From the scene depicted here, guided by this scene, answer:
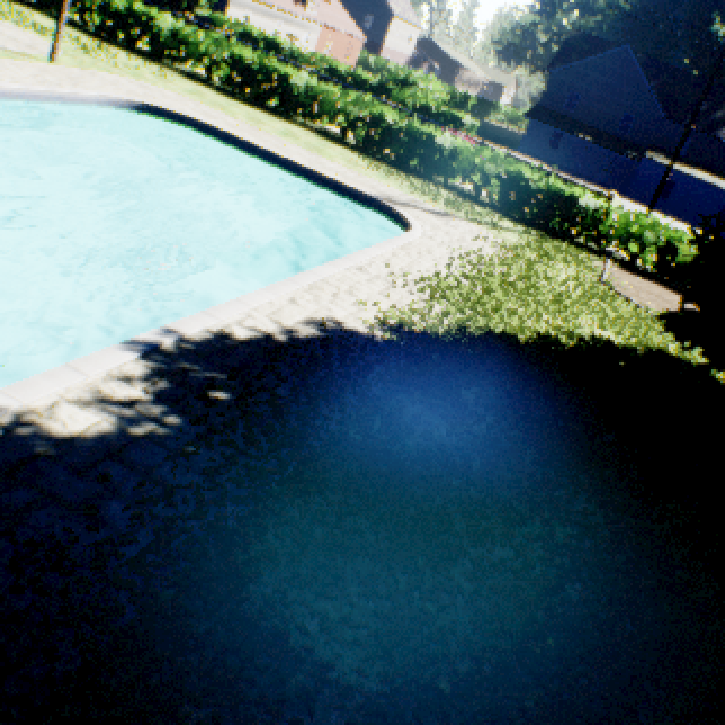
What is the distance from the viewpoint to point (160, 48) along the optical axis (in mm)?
30343

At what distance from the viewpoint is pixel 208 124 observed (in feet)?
72.9

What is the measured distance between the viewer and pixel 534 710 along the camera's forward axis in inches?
235

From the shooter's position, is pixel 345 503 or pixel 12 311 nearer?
pixel 345 503

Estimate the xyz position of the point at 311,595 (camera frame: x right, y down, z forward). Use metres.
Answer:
(-0.37, 1.89, 6.34)

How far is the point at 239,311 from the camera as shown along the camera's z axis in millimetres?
10712

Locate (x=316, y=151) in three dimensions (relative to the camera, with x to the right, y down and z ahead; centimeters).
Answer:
(-154, -743, 2487)

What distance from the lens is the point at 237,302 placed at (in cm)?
1096

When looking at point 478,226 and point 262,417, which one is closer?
point 262,417

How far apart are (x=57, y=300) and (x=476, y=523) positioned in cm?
1040

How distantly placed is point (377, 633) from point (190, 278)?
13837 mm

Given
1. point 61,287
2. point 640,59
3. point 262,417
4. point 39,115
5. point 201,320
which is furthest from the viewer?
point 640,59

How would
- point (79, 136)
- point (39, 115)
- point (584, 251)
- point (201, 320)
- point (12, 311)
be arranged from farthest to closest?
point (584, 251)
point (79, 136)
point (39, 115)
point (12, 311)
point (201, 320)

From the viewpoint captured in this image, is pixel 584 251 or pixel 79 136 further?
pixel 584 251

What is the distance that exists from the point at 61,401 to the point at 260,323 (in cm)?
356

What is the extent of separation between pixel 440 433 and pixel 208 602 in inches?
170

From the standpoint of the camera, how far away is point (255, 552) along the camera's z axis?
6580mm

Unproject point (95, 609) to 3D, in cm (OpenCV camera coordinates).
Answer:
(-182, 168, 557)

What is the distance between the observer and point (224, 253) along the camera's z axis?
2135 centimetres

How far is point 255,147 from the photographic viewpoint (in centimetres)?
2193

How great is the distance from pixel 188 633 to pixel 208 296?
42.6ft

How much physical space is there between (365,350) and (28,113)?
43.0 feet

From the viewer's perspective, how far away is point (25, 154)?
767 inches
